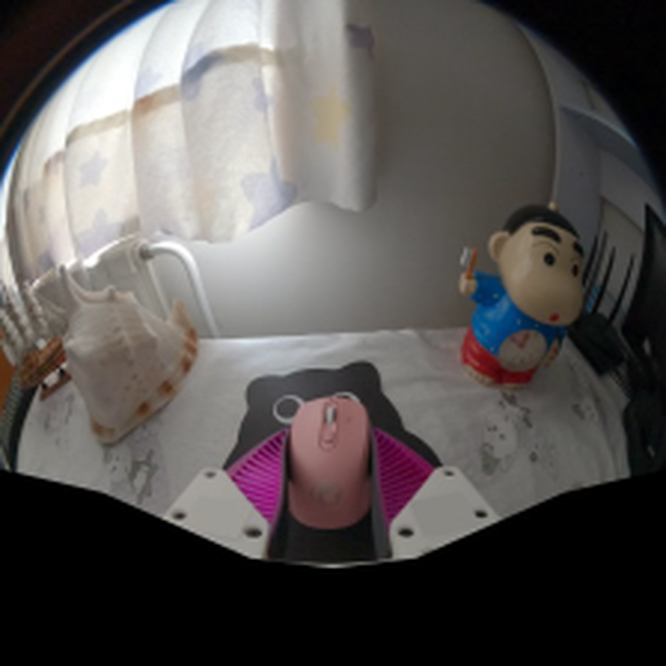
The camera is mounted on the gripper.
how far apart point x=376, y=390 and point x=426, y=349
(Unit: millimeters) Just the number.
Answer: 101
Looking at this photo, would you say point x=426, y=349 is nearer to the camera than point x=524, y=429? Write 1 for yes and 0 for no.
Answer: 0
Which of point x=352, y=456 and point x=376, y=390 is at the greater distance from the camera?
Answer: point x=376, y=390
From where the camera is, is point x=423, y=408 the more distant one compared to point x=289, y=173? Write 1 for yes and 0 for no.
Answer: 0
